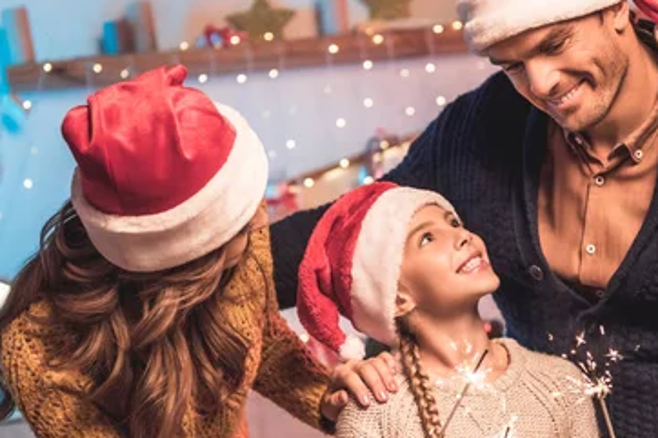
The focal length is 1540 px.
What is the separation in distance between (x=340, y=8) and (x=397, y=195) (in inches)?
99.7

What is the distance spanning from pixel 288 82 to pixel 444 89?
47 cm

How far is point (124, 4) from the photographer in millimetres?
4567

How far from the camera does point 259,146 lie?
2.03 m

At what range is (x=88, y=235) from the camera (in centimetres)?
199

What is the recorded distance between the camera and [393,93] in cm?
462

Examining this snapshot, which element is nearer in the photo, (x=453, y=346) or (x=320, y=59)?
(x=453, y=346)

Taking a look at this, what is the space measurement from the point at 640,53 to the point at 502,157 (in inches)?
10.0

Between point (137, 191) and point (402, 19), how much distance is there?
112 inches

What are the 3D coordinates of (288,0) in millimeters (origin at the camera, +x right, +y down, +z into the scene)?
(-122, -653, 4643)

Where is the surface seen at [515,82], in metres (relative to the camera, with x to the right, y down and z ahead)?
(0.25, -0.19, 2.11)

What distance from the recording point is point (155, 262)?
1.91 meters

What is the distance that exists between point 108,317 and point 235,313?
0.17 meters

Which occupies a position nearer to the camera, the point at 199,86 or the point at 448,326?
the point at 448,326

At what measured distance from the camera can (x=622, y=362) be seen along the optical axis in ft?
6.93

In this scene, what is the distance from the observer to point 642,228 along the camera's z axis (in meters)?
2.07

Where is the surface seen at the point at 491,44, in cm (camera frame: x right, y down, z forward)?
(22, -24, 210)

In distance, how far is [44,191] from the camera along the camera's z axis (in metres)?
4.49

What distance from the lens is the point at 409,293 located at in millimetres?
2066

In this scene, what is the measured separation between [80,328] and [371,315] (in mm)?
391
